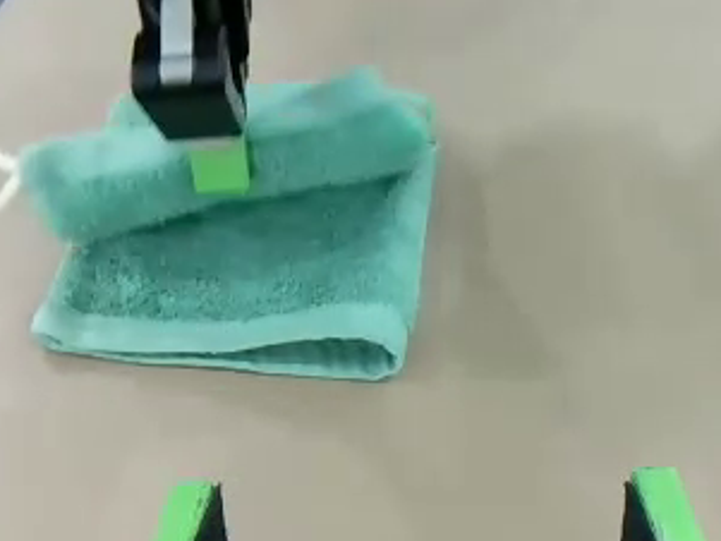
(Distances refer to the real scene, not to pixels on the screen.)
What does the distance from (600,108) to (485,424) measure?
22.8cm

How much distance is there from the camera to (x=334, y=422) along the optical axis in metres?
0.352

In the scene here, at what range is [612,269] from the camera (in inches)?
15.90

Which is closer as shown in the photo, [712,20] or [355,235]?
[355,235]

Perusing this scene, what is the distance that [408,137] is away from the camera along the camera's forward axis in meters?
0.409

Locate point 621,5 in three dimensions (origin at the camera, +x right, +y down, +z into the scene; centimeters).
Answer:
(18.0, -18.5, 56.7)

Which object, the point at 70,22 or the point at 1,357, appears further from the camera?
the point at 70,22

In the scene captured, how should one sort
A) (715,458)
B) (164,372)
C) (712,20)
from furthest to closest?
(712,20), (164,372), (715,458)

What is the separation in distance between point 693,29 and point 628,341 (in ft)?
0.930

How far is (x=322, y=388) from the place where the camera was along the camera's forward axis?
0.364 m

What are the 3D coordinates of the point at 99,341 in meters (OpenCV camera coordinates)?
(-0.118, 0.032, 0.379)

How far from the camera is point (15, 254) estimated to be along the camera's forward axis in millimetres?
419

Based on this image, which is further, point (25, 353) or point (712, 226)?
point (712, 226)

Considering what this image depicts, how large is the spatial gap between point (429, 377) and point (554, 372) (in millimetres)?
54

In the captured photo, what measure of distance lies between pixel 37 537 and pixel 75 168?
15.0cm

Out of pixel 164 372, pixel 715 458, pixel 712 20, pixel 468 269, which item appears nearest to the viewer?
pixel 715 458

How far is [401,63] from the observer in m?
0.520

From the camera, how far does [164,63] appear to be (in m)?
0.239

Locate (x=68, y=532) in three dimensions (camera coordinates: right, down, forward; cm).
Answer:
(-11.6, 10.2, 31.9)

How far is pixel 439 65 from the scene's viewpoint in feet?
1.696

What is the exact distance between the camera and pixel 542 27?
1.797ft

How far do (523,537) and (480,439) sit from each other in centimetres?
4.7

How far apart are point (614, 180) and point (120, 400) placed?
273 millimetres
